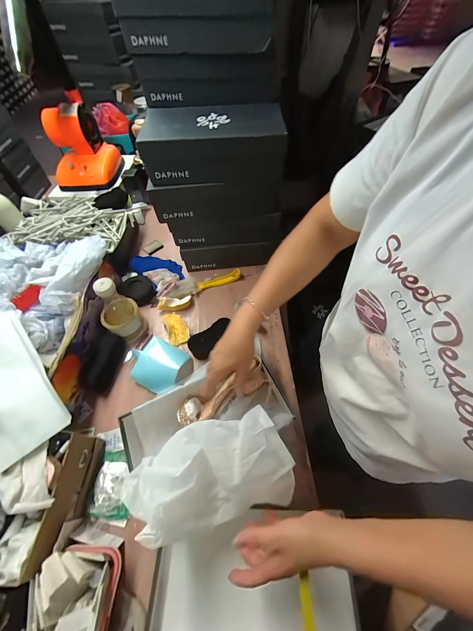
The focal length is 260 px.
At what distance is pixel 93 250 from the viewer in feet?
1.889

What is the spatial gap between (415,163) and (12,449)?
26.02 inches

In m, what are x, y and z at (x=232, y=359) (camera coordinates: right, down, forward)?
(-0.007, 0.068, 0.407)

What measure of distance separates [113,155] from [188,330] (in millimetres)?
753

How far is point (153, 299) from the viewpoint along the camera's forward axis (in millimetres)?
723

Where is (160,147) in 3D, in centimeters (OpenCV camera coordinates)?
(-15.1, -33.2, 48.7)

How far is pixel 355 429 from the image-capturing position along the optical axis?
403 millimetres

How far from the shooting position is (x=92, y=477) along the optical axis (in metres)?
0.506

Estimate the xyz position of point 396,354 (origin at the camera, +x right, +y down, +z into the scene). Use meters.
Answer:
(0.162, 0.038, 0.257)

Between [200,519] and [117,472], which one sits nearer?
[200,519]

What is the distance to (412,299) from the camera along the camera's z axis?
0.228 m

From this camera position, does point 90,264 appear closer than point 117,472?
No

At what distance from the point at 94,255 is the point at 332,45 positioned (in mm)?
1120

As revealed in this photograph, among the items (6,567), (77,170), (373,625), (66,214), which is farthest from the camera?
(77,170)

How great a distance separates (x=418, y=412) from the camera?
246mm

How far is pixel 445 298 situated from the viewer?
0.203 metres

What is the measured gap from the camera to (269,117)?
52.7 cm

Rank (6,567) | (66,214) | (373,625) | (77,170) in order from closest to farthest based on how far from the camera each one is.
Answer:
(6,567) < (373,625) < (66,214) < (77,170)

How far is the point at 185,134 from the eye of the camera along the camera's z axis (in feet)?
1.557

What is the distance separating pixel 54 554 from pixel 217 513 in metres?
0.236

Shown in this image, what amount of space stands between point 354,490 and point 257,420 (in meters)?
0.389

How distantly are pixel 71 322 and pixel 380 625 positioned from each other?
80.1cm

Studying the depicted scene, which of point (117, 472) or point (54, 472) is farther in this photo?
point (117, 472)
